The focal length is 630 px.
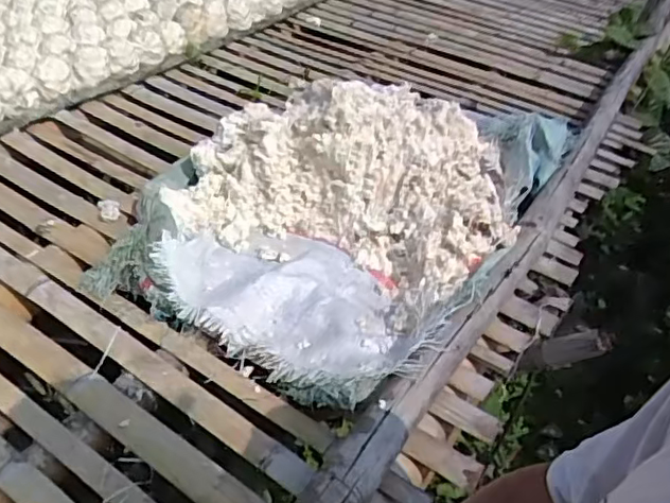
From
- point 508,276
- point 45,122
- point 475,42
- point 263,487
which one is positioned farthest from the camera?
point 475,42

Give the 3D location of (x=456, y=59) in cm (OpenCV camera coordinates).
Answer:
(33.3, -52.6, 173.8)

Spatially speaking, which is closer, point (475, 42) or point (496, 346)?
point (496, 346)

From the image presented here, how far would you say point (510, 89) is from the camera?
63.26 inches

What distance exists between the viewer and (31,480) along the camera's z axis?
674 millimetres

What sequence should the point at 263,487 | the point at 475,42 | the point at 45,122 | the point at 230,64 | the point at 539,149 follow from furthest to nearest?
the point at 475,42
the point at 230,64
the point at 45,122
the point at 539,149
the point at 263,487

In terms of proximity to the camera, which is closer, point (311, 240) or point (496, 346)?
point (496, 346)

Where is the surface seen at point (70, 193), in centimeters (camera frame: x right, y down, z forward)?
(-46.4, -10.1, 109.9)

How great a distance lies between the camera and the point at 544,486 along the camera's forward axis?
16.56 inches

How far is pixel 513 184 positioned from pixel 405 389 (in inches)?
20.75

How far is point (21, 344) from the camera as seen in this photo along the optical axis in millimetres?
819

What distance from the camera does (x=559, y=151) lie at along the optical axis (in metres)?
1.199

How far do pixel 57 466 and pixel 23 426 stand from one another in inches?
2.95

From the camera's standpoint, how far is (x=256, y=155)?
1.036 meters

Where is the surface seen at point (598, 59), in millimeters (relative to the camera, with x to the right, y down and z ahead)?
(746, -542, 1798)

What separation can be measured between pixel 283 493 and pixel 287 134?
0.594 m

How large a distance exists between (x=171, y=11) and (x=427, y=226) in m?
1.047

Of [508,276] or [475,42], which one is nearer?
[508,276]

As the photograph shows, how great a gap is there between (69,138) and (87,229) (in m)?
0.310

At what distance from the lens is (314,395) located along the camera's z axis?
28.97 inches

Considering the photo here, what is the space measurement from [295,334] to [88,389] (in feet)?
0.878

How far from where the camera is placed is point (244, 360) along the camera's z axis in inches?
31.78

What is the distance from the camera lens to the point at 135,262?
89.6 cm
